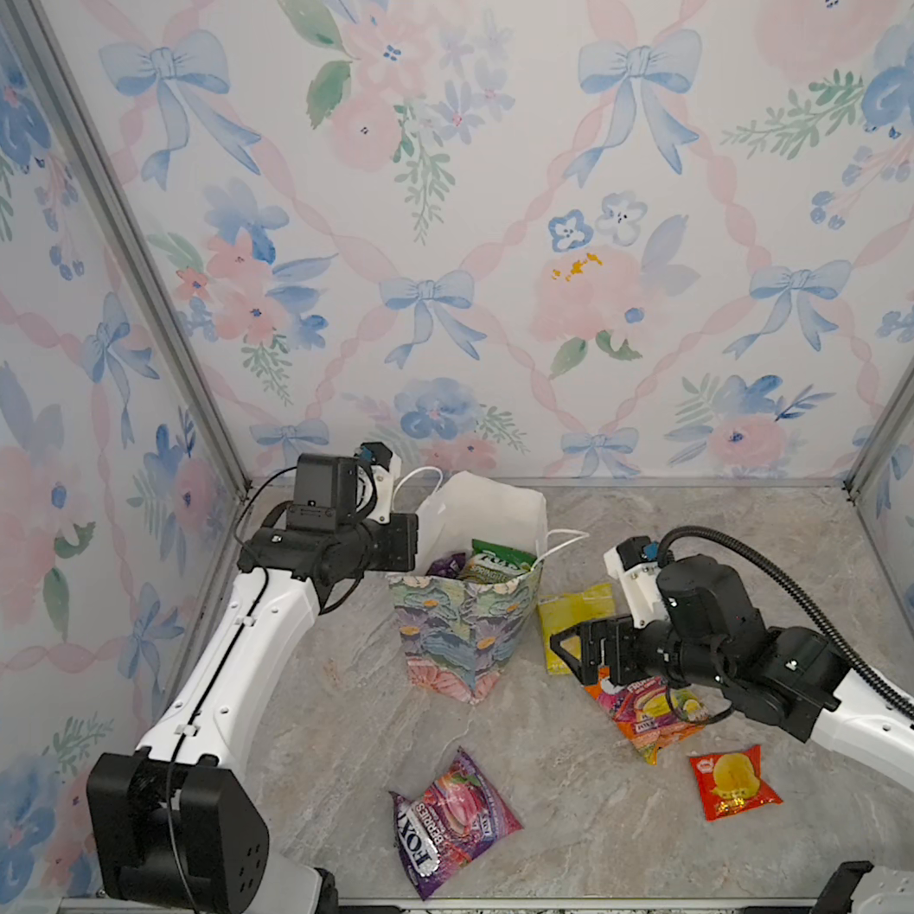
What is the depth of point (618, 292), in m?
0.978
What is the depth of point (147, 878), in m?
0.438
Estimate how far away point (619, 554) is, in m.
0.680
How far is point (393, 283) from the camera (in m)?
0.970
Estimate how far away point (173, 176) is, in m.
0.849
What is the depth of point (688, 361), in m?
1.069
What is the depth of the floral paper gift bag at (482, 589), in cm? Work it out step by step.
True size ~ 32.0 cm
Endpoints: (471, 700), (494, 478)
Size in pixels = sqrt((494 - 471)**2 + (700 - 478)**2) = 223 px
Focal length ~ 650 px
Depth = focal length * true size / size in pixels = 650 * 32.0 / 223 = 93.3 cm
